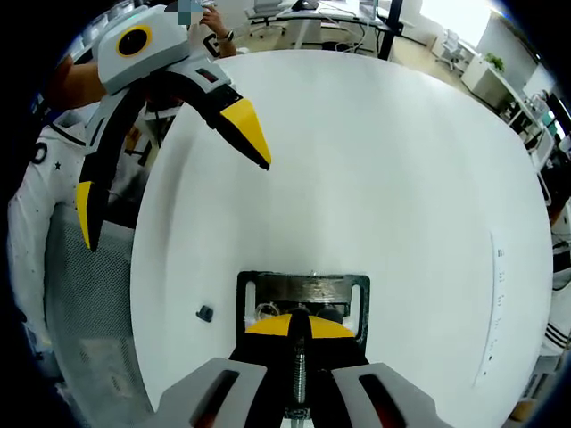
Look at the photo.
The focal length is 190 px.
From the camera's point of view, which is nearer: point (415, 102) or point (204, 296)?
point (204, 296)

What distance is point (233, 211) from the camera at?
21.4 centimetres

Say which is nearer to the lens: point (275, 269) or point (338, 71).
point (275, 269)

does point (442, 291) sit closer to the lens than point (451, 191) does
yes

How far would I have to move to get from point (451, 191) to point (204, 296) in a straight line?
36.9 centimetres

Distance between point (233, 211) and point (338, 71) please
35.1 centimetres

